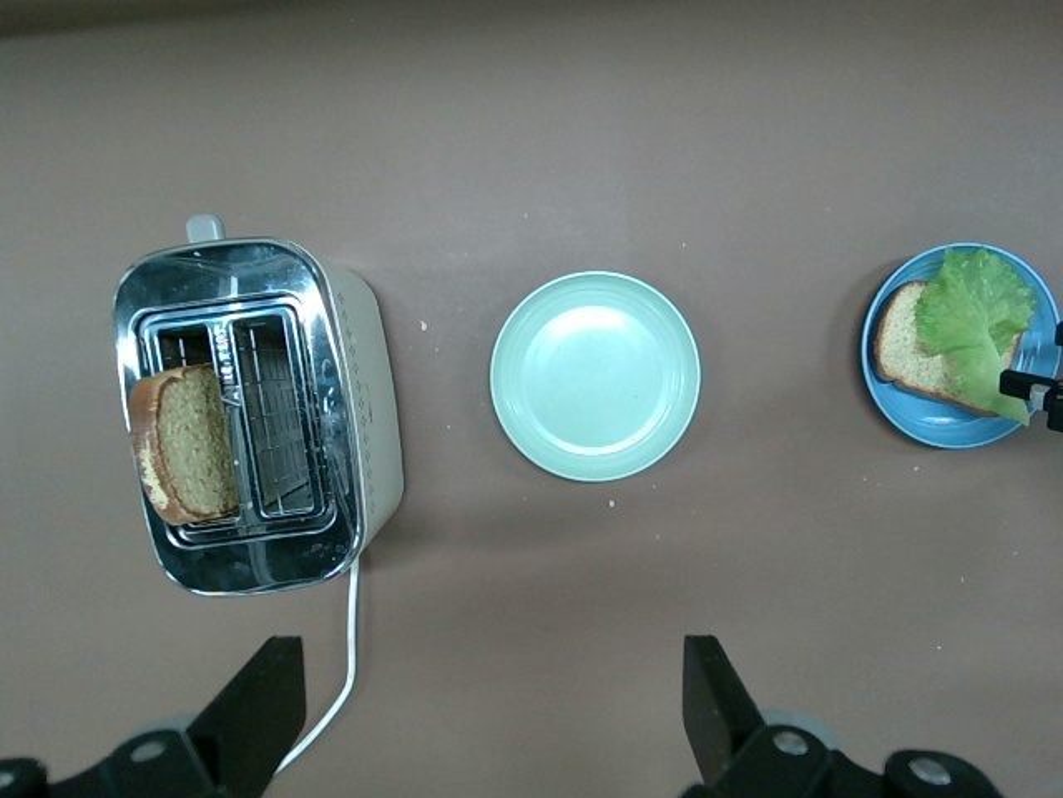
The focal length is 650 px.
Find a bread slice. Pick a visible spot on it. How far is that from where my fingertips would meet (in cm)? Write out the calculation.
Where the fingertips would meet: pixel (496, 649), depth ≈ 16.4 cm
Bread slice: pixel (183, 449), depth ≈ 41.9 cm
Forward = object depth - fingertip depth = 41.9 - 16.4 = 25.5 cm
Right of the fingertips ≈ -22.1 cm
Down from the fingertips ≈ -3.4 cm
Total distance = sqrt(forward^2 + right^2 + down^2) = sqrt(25.5^2 + (-22.1)^2 + (-3.4)^2) = 33.9 cm
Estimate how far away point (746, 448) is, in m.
0.640
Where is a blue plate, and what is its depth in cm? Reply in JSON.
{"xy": [942, 424], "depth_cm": 63.2}
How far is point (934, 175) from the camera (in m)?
0.625
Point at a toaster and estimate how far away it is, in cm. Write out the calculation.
Pixel: (289, 336)
Edges: (236, 239), (285, 586)
Span in pixels = sqrt((285 - 236)^2 + (586 - 239)^2) = 350 px
Physical span ≈ 24.2 cm
Depth = focal length * physical span / span in pixels = 650 * 24.2 / 350 = 44.9 cm
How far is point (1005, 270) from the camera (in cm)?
60.4
